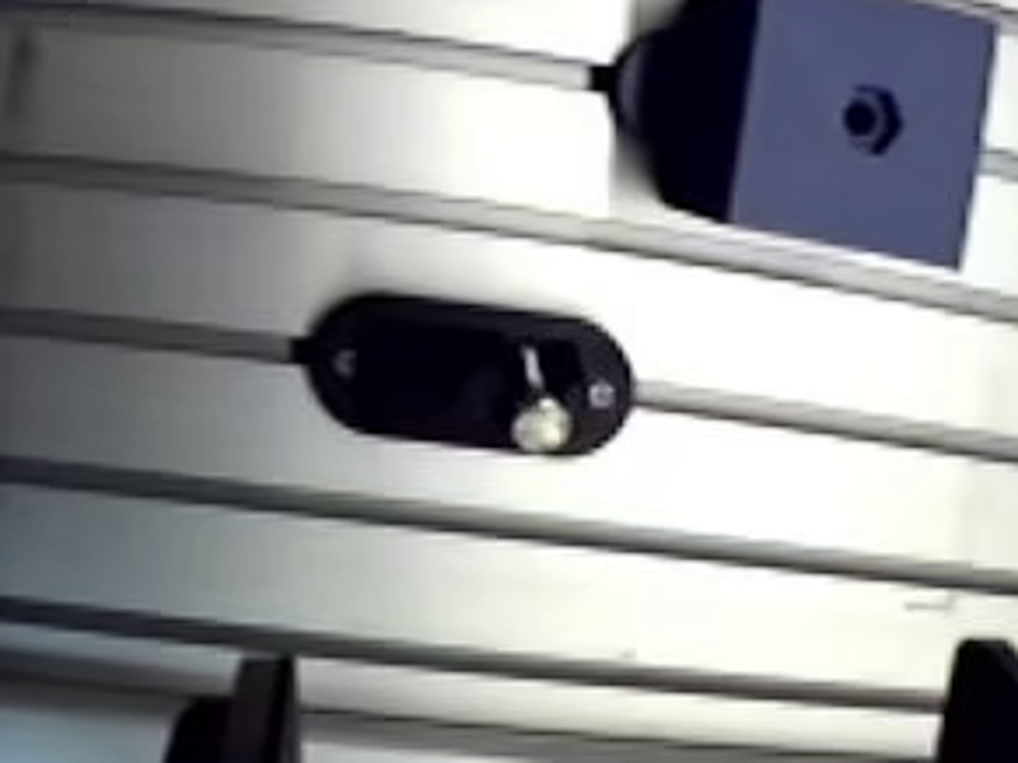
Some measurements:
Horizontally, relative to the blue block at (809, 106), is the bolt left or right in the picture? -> Left.
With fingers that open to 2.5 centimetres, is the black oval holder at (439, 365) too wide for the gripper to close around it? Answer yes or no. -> Yes.
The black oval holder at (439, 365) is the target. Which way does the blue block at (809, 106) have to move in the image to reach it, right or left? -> Left.
